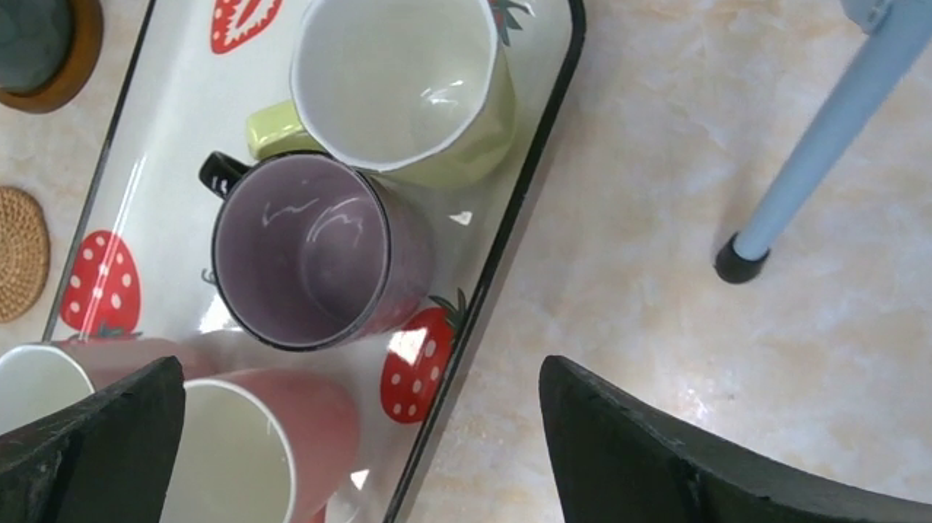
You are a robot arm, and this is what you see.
the purple cup at column 324, row 244 offset from gripper (L/R): left by 2.6 cm
remaining stroke from the gripper tips to the light yellow-green cup at column 401, row 104: 20.7 cm
gripper lateral delta to the pink cup at column 272, row 424: left by 4.3 cm
